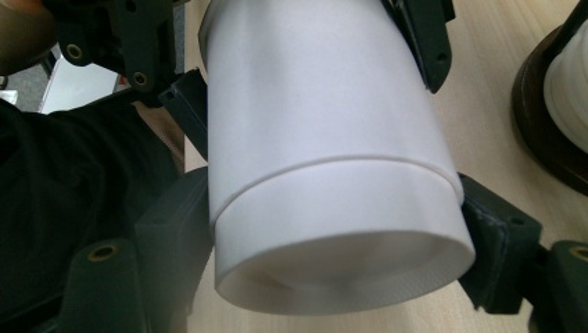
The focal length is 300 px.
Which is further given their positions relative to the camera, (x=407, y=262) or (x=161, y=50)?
(x=161, y=50)

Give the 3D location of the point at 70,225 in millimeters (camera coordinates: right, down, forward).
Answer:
(-165, 44, 220)

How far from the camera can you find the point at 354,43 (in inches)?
2.65

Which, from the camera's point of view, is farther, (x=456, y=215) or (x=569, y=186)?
(x=569, y=186)

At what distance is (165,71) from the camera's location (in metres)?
0.105

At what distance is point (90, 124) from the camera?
273mm

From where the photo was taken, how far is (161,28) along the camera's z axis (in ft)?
0.317

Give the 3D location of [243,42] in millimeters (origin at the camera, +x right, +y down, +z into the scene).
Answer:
(-12, -31, 75)

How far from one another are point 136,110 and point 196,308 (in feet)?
0.723

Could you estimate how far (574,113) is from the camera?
13.3 cm

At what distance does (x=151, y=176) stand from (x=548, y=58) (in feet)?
0.937

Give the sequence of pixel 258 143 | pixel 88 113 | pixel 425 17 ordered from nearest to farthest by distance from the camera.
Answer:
1. pixel 258 143
2. pixel 425 17
3. pixel 88 113

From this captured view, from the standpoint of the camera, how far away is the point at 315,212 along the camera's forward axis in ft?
0.169

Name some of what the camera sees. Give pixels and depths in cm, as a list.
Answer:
- cup [326, 139]: 5.6 cm

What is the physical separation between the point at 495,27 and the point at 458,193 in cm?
16.8

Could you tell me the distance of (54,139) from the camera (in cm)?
25.5

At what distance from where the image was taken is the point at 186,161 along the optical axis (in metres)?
0.203

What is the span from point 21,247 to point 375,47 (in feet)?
0.846
